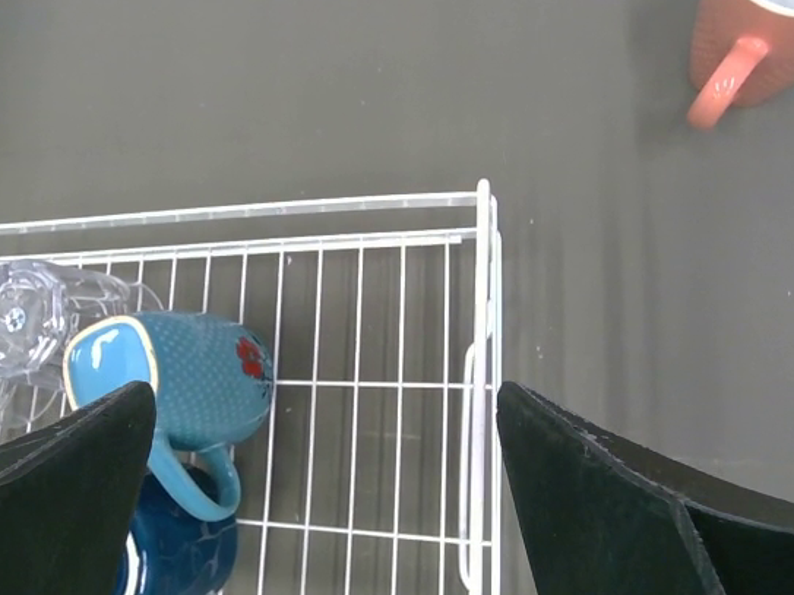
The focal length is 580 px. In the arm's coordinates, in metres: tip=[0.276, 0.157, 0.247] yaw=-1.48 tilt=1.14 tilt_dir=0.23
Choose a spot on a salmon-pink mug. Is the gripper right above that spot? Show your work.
Salmon-pink mug: pixel (750, 25)
Spot straight below the gripper: (434, 434)
Offset right in the picture ≈ 0.172 m
Offset up in the picture ≈ 0.186 m
Picture right, in the arm's axes = (cos(yaw), sin(yaw)) = (cos(-1.48), sin(-1.48)) = (0.091, -0.996)
Picture up, in the arm's axes = (-sin(yaw), cos(yaw)) = (0.996, 0.091)
Move = offset right · picture right + offset up · picture up = 0.172 · (0.091, -0.996) + 0.186 · (0.996, 0.091) = (0.201, -0.154) m
Goal = tip + move = (0.276, 0.157) + (0.201, -0.154) = (0.477, 0.003) m
Distance to move = √(0.201² + (-0.154)²) = 0.253 m
Lined up (within 0.02 m)? 0.253 ≥ 0.02, so no
